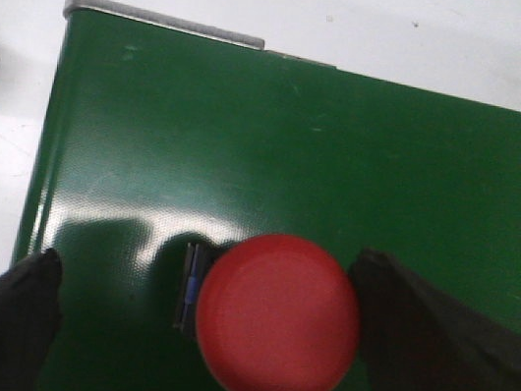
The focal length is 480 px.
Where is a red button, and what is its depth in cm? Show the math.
Pixel: (277, 317)
Endpoints: (196, 322), (358, 322)
Apparent size = 358 - 196 = 162 px
Physical size: about 3.9 cm
Depth = focal length * physical size / apparent size = 480 * 3.9 / 162 = 11.6 cm
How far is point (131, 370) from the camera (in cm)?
17.3
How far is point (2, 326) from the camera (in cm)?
9.4
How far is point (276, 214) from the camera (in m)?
0.19
